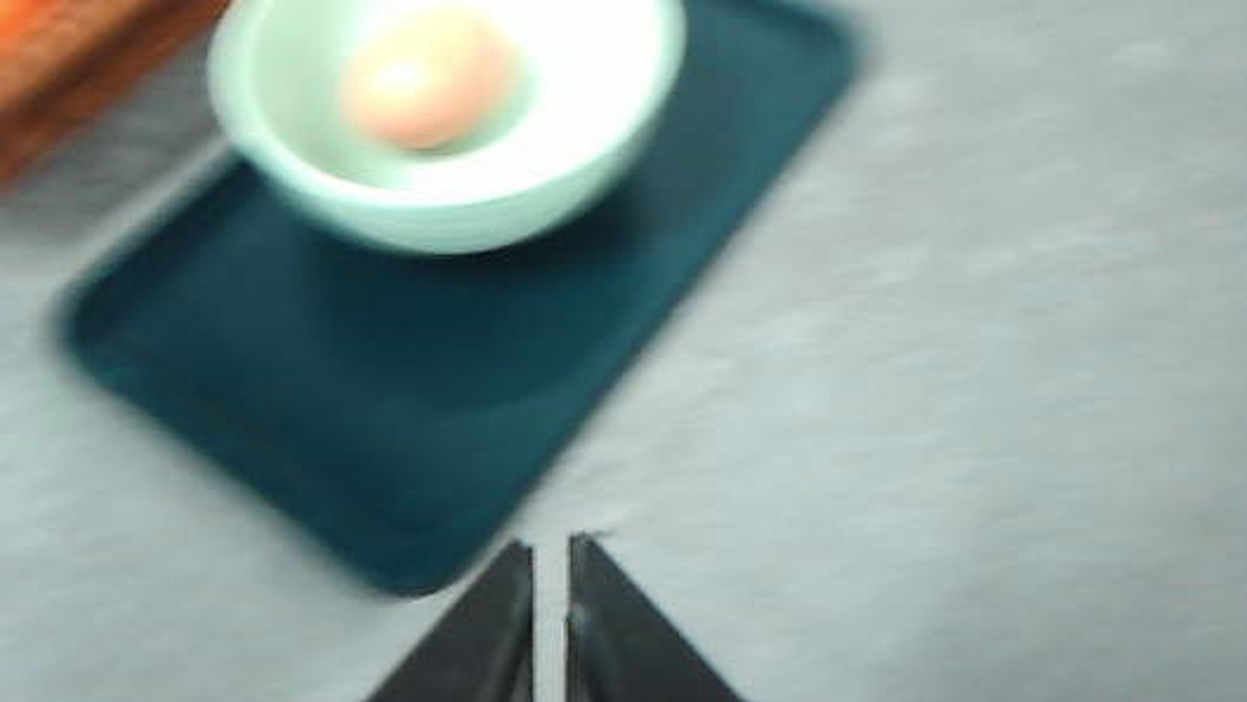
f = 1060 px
- width of the pale egg at [430, 74] (centimetres): 5.3
- the bowl at [588, 8] depth value (centimetres): 35.1
